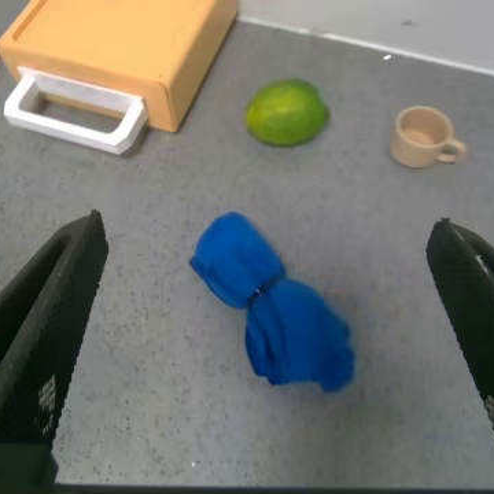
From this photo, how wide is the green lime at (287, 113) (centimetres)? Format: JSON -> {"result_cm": 7.8}
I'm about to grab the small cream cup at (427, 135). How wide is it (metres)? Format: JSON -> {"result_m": 0.061}
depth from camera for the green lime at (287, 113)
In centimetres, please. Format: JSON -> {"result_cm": 44.2}
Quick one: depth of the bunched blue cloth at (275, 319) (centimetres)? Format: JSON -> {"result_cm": 36.2}
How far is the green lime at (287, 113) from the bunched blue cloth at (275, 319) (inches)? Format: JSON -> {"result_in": 8.2}
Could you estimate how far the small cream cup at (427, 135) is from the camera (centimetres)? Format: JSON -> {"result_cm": 46.3}
